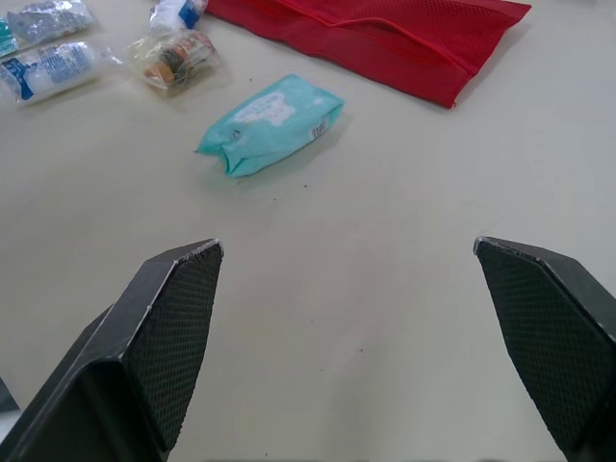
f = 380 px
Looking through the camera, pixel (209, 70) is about 32.2 centimetres away.
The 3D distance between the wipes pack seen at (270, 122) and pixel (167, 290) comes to 18.4 centimetres.
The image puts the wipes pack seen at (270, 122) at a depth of 23.5 centimetres.
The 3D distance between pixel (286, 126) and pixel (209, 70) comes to 13.0 centimetres.
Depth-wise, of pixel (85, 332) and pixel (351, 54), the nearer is pixel (85, 332).
